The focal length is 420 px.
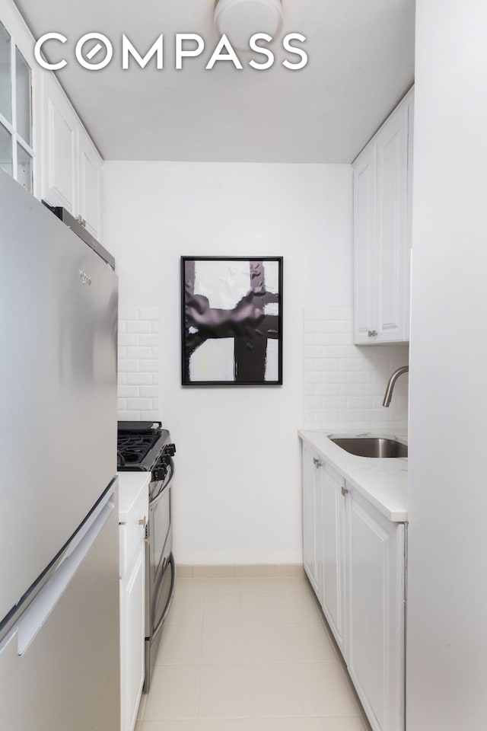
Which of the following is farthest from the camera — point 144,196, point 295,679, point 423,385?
point 144,196

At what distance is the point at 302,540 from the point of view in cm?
257

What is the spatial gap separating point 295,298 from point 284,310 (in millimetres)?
98

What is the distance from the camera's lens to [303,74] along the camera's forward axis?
1.70 meters

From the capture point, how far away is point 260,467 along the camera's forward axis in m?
2.56

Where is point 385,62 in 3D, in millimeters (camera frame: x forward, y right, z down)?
(1645, 550, -1172)

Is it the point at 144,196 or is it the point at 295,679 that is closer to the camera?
the point at 295,679

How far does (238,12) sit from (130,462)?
158 cm

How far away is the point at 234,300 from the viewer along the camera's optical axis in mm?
2488

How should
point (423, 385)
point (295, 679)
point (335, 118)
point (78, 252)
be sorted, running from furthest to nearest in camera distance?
point (335, 118), point (295, 679), point (423, 385), point (78, 252)

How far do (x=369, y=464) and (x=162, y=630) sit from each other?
1.28 metres

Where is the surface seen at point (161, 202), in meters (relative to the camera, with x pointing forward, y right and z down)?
(2.49, -0.48, -0.95)

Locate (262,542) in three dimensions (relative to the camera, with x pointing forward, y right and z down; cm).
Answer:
(256, 12, 107)

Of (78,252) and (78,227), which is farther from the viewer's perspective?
(78,227)

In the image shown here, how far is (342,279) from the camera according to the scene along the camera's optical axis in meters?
2.55

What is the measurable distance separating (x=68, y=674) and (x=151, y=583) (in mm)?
989

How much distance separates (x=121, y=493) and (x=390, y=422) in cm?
177

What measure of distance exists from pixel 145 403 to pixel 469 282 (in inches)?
76.2

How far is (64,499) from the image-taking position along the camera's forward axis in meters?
0.69

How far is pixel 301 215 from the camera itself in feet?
8.30

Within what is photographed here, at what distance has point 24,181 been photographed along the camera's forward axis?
4.83ft

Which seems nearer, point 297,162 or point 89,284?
point 89,284

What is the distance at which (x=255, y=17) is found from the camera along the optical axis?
136 centimetres
